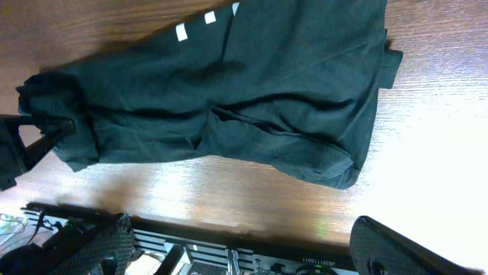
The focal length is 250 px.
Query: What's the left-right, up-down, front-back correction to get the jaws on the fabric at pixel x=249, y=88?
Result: 0.8 centimetres right, 0.5 centimetres up, 20.5 centimetres forward
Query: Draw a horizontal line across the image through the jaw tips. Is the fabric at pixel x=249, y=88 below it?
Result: no
